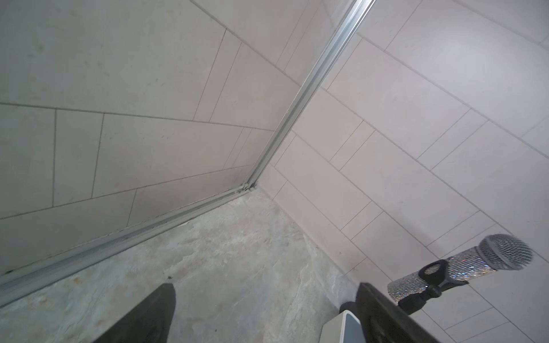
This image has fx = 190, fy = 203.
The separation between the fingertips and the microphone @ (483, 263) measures 39.9 cm.
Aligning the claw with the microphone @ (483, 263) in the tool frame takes 33.7 cm to the right and 15.3 cm down.
